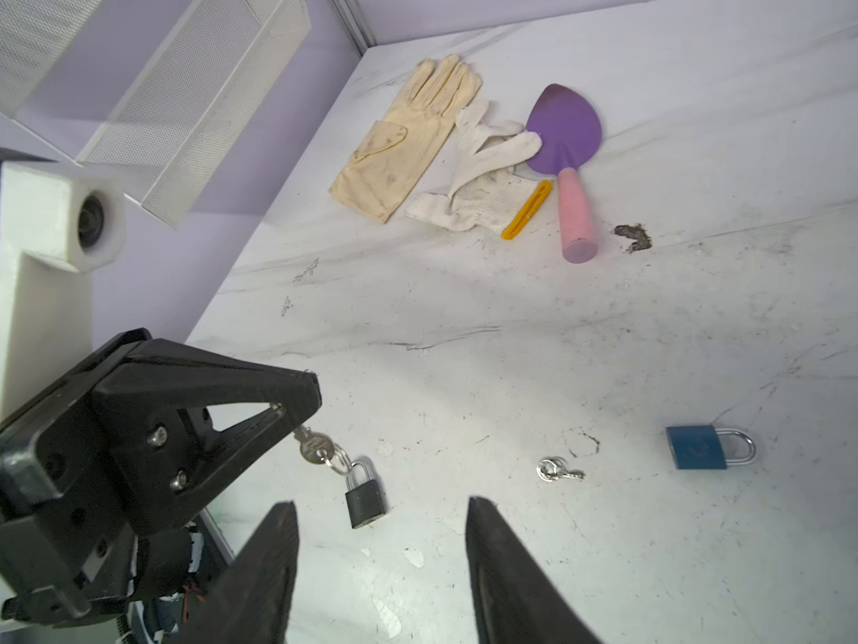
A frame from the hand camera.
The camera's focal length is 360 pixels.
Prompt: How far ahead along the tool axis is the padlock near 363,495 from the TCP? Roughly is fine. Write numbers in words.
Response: Sixteen centimetres

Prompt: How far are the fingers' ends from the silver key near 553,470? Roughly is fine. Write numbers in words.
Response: Twenty-three centimetres

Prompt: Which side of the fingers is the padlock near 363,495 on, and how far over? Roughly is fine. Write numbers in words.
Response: Left by one centimetre

